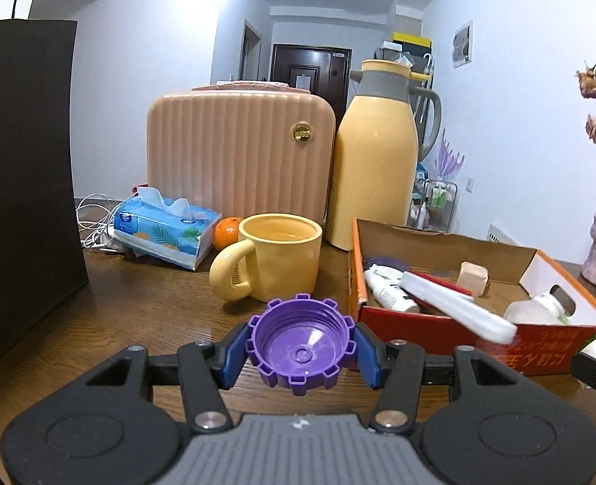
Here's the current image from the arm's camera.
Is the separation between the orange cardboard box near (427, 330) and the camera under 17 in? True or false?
true
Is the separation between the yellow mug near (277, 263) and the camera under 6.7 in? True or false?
false
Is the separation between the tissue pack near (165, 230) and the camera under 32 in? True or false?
true
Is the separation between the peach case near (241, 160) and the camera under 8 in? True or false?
false
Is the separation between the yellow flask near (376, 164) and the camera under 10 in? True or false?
false
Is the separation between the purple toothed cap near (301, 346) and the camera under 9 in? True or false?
true
